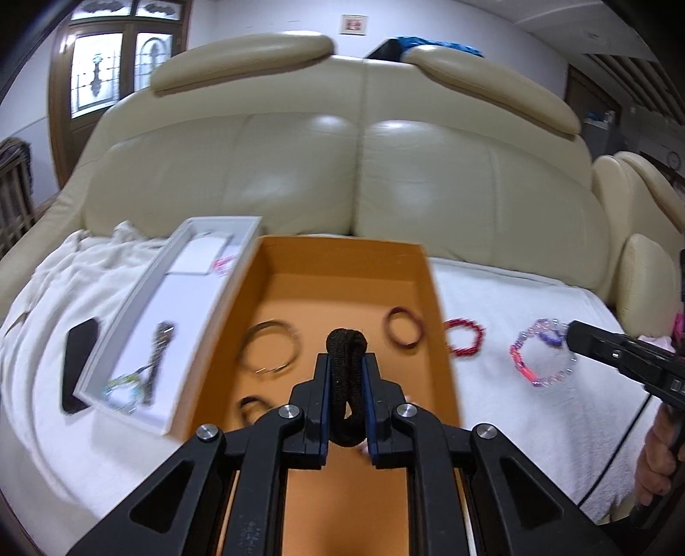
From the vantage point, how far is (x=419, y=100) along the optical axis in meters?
0.452

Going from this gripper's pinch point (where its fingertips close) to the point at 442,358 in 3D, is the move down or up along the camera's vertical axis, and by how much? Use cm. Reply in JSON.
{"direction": "down", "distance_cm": 2.2}

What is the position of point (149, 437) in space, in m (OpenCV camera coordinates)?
(-0.190, 0.142, 0.179)

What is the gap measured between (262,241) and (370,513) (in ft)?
1.019

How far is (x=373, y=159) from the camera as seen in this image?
0.435 m

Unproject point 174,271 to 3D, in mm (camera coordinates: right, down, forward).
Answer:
(-253, -34, 342)

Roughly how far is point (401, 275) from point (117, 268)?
18.64 inches

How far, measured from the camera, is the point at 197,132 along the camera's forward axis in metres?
0.425

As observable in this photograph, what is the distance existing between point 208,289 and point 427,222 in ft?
1.176

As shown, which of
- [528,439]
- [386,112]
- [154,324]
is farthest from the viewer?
[386,112]

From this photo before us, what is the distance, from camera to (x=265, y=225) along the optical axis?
42.9cm

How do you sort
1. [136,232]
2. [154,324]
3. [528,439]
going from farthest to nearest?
1. [136,232]
2. [154,324]
3. [528,439]

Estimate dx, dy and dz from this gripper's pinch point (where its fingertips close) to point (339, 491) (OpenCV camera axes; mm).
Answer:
(-1, 127, 42)

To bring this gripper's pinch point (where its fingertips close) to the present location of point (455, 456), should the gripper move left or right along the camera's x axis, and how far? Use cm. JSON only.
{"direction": "right", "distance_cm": 3.6}

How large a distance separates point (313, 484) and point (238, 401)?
0.105 metres

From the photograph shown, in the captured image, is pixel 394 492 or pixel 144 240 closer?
pixel 394 492

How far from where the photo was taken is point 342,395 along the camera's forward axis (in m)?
0.110

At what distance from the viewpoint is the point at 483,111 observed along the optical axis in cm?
43.9

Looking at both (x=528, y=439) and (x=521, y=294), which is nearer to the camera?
(x=528, y=439)

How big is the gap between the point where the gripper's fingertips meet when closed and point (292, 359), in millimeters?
138

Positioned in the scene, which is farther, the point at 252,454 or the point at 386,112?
the point at 386,112

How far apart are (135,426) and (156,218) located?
40.4cm

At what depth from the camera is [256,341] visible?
0.274m

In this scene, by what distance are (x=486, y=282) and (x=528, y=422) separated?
252mm

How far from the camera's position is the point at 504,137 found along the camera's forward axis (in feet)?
1.459

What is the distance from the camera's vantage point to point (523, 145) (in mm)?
444

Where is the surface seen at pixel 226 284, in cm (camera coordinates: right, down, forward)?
(-13.3, -1.2, 28.3)
